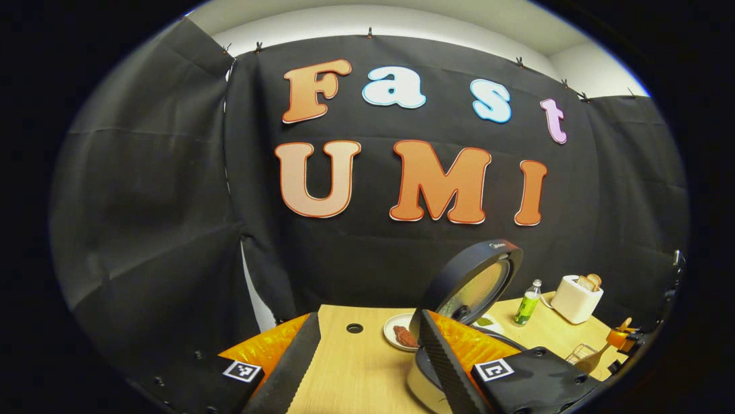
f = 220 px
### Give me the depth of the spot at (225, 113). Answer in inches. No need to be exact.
Approx. 28 in

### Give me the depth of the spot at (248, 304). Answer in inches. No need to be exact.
Approx. 31 in

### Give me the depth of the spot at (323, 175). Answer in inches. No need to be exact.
Approx. 30 in

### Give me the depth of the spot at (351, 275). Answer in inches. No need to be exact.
Approx. 33 in

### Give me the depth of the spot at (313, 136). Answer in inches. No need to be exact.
Approx. 29 in

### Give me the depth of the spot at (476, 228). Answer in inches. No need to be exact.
Approx. 29 in

